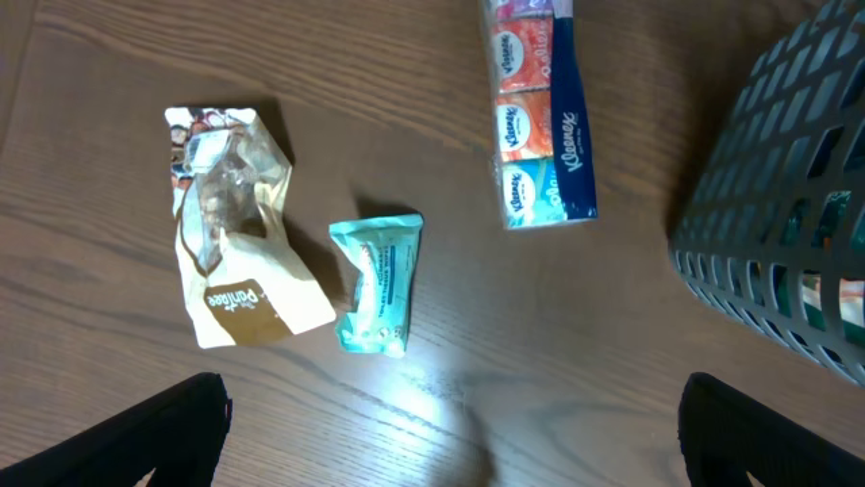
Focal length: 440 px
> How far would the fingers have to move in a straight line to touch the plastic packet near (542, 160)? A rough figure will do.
around 28 cm
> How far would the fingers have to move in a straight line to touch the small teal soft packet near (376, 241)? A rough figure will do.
around 28 cm
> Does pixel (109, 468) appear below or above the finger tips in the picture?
below
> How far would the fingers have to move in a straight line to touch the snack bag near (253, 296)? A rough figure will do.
around 32 cm
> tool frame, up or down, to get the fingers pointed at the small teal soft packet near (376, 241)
down
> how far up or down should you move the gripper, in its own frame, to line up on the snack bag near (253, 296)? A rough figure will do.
down 13 cm
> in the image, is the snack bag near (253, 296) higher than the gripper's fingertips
yes
